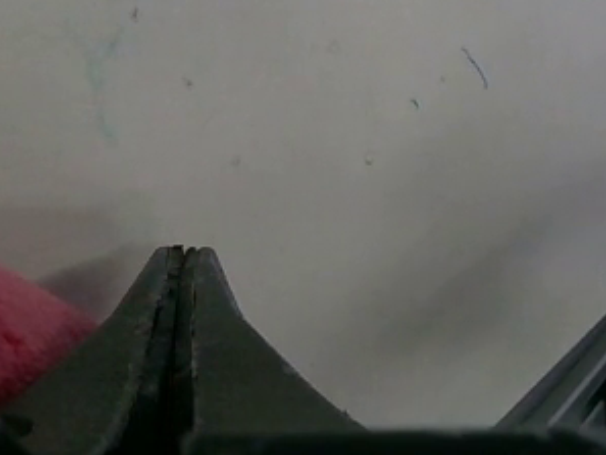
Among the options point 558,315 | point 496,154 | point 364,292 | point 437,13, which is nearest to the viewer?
point 364,292

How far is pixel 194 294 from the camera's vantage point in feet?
0.388

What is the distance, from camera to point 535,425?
0.338 meters

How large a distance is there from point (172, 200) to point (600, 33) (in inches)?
11.39

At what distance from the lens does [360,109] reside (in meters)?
0.226

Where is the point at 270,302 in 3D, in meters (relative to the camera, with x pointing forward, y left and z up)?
(0.201, 0.008, -0.018)

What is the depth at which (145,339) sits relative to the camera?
0.100 m

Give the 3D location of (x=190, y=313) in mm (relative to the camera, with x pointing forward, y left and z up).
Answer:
(111, 16, -12)

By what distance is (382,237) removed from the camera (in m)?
0.240

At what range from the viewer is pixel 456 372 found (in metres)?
0.285

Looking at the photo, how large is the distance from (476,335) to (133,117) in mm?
178

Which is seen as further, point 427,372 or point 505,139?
point 505,139

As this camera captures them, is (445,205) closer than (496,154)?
Yes

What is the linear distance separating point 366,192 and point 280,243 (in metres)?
0.040

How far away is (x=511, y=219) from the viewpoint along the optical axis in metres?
0.314

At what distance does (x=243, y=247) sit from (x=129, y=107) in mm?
48

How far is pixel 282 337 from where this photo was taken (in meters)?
0.206

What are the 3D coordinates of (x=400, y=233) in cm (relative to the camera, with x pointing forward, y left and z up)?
(24.9, -2.9, -0.1)

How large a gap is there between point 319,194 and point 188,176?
0.049 metres

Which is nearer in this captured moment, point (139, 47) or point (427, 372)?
point (139, 47)

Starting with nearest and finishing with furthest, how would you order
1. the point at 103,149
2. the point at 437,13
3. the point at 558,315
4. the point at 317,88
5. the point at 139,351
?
1. the point at 139,351
2. the point at 103,149
3. the point at 317,88
4. the point at 437,13
5. the point at 558,315

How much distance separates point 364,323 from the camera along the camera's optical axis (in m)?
0.236

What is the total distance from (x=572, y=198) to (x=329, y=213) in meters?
0.187
